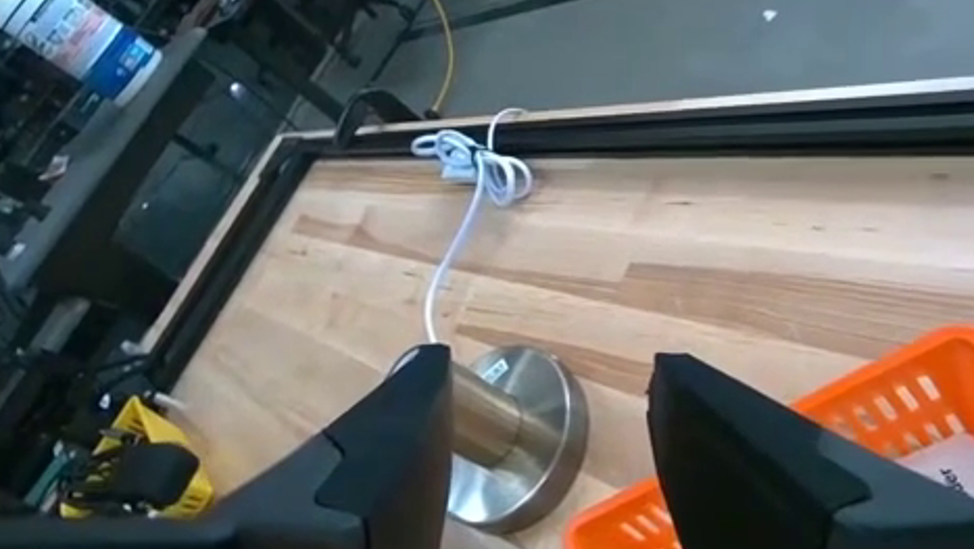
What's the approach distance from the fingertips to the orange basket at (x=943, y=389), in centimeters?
around 8.6 centimeters

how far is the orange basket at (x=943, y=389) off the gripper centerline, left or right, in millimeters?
right: 129 millimeters

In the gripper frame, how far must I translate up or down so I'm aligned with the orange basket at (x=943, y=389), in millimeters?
down: 57 millimeters

